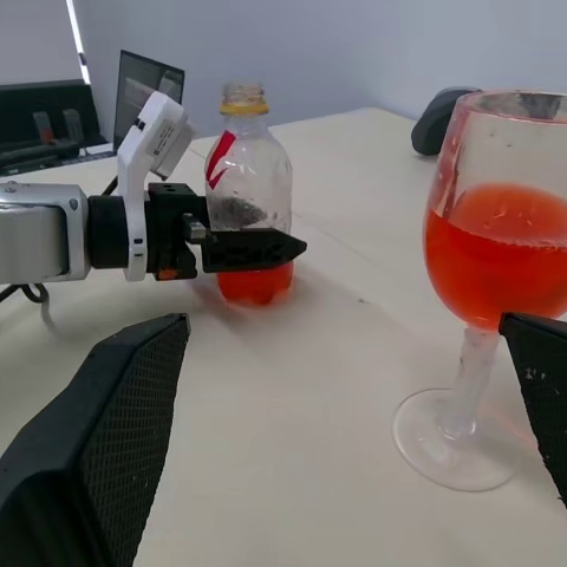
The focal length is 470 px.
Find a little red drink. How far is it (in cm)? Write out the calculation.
Pixel: (252, 285)
Opposite edges: (221, 292), (291, 281)
Apparent size = sqrt((291 - 221)^2 + (292 - 281)^2) = 71 px
Physical size ≈ 5.6 cm
Distance = focal length * physical size / apparent size = 470 * 5.6 / 71 = 37.1 cm
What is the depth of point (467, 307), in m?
0.191
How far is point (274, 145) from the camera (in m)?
0.320
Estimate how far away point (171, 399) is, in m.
0.090
